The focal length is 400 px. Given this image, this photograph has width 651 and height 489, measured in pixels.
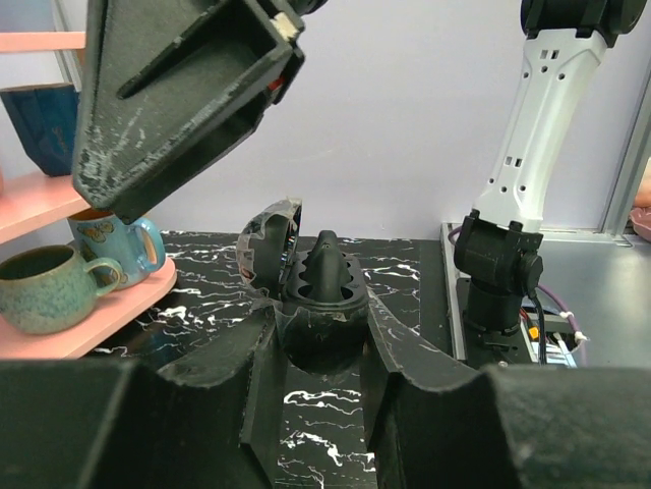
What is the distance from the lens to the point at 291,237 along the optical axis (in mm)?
114

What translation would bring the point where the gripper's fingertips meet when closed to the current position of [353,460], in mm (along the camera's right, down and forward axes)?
(26, 173, 208)

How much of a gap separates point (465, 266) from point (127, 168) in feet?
1.32

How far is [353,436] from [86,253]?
42.6 cm

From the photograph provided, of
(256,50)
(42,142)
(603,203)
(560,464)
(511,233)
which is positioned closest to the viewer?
(560,464)

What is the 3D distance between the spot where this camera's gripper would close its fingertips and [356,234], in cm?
67.7

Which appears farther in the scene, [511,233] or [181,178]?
[511,233]

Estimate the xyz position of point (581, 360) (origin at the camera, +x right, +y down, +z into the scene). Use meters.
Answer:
(0.292, 0.128, 0.450)

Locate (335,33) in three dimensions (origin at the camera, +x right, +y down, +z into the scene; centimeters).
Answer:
(1.4, -36.0, 65.9)

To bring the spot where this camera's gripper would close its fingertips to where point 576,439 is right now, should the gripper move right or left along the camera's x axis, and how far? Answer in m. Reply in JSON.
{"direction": "right", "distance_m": 0.021}

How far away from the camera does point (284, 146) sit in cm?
76.1

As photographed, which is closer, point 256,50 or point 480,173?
point 256,50

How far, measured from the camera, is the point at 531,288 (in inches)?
16.71

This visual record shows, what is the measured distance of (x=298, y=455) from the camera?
36.7 cm

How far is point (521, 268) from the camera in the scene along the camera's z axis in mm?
416

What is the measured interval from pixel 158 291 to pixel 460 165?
1.828 feet

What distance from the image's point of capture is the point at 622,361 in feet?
1.46

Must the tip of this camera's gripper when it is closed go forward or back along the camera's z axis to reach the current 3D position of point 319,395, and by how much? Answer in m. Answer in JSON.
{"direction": "forward", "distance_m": 0.278}

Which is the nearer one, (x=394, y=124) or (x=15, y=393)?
(x=15, y=393)

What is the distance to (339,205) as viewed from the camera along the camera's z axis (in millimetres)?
798

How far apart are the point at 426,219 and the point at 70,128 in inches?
23.88

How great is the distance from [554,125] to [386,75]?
362 mm

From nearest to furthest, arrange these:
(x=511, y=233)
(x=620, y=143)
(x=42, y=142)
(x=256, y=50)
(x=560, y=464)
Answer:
(x=560, y=464), (x=256, y=50), (x=511, y=233), (x=42, y=142), (x=620, y=143)

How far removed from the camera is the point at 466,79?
2.168 feet

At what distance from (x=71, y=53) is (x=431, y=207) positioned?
0.75m

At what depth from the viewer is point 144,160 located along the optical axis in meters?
0.12

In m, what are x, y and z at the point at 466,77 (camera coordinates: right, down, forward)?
(0.233, -0.285, 0.659)
